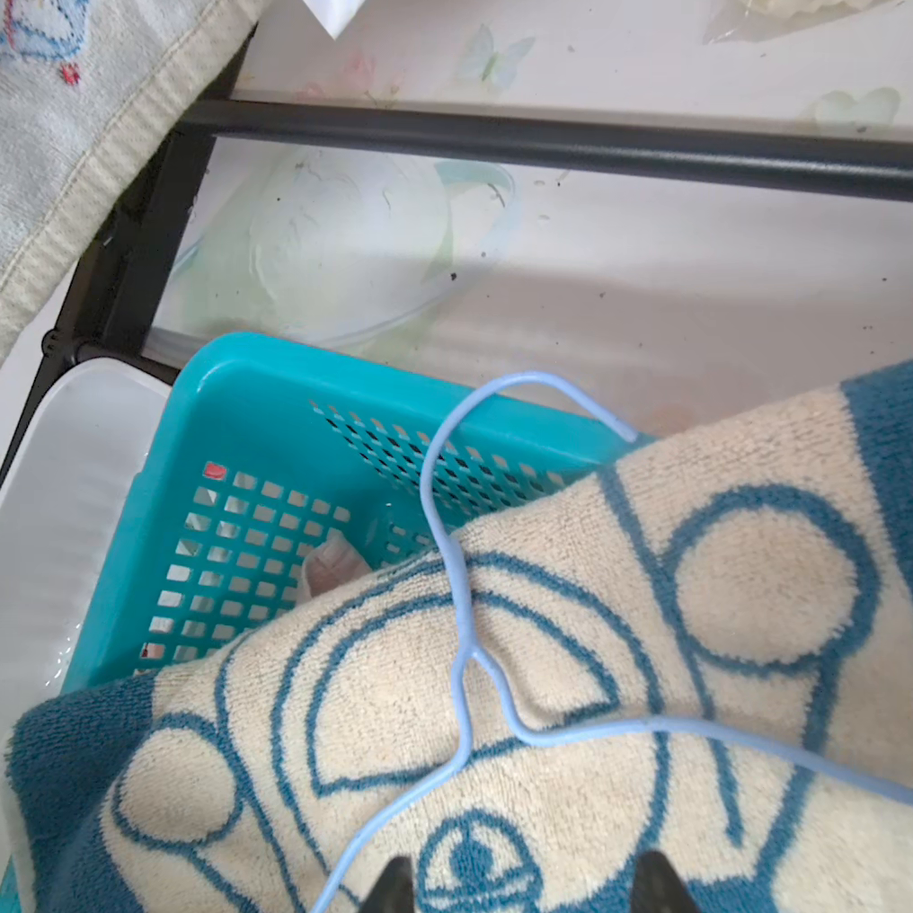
Operator: For someone standing in front of the camera and facing it, is the white tray at (1,654) to their left or right?
1) left
2) right
Robot: 2
Operator: If the camera swivels sideways, in which direction, left or right, is the basket at (288,448) lost before it is ever centred?
1) right
2) left
Robot: 1
